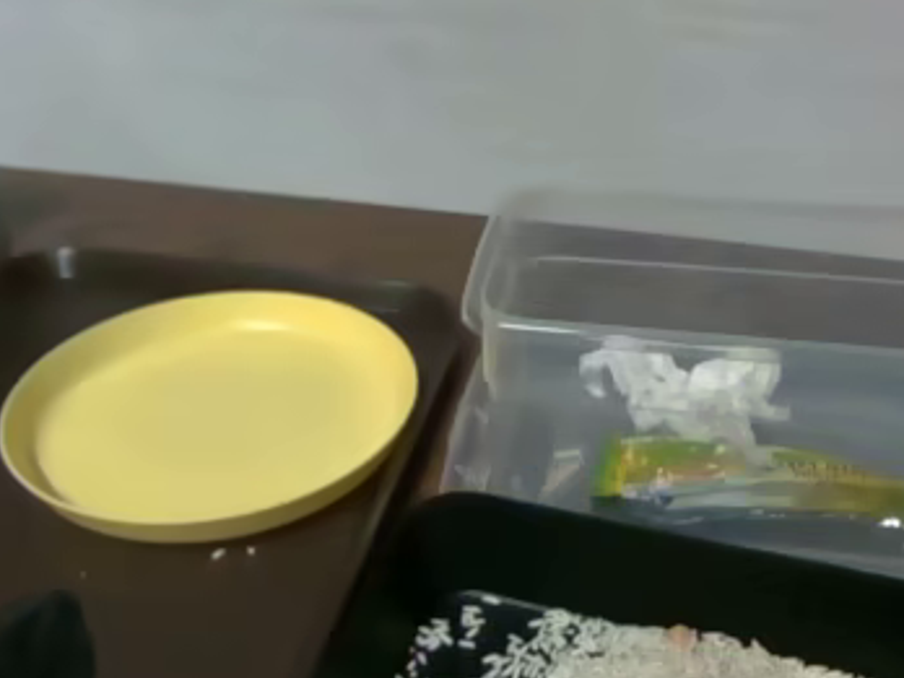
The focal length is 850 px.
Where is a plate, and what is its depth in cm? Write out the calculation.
Location: (211, 414)
Edges: (1, 452), (416, 383)
Size in pixels = √((416 - 1)² + (452 - 383)²) = 421 px
True size ≈ 18.0 cm
Depth = focal length × true size / size in pixels = 850 × 18.0 / 421 = 36.3 cm
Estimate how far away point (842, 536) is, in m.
0.339
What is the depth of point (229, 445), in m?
0.380
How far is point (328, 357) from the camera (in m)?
0.441
